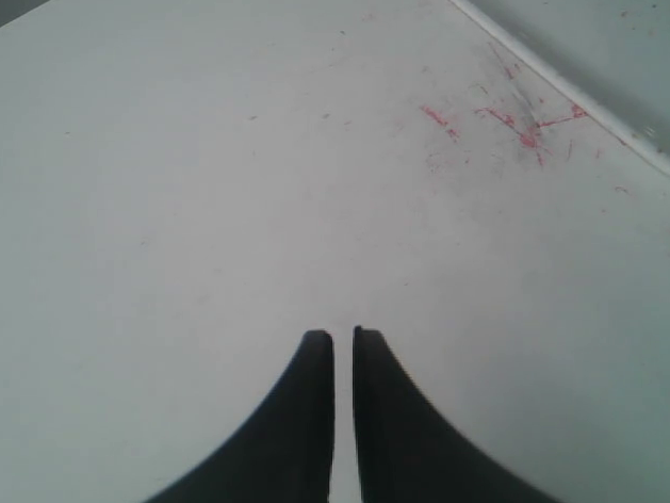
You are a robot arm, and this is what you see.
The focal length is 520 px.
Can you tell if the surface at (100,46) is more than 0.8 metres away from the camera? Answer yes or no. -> no
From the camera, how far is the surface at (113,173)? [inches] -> The surface at (113,173) sits about 15.6 inches away.
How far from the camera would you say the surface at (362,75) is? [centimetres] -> Close to 39.8 centimetres.
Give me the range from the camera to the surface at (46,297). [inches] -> Close to 14.0 inches.
